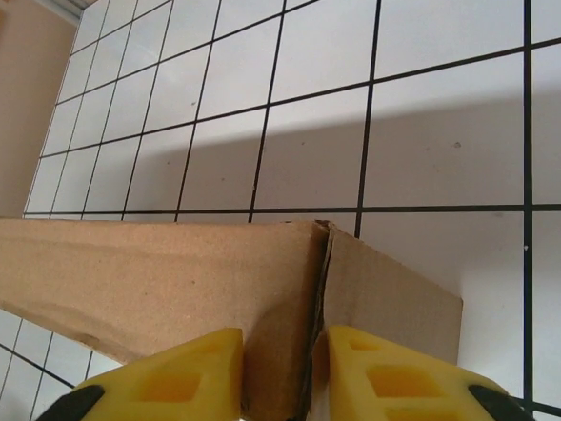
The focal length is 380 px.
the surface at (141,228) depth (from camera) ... 0.136 m
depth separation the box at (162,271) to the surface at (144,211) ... 0.295 m
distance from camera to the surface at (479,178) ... 0.224 m
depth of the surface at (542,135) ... 0.211 m
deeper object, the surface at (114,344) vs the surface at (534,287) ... the surface at (534,287)
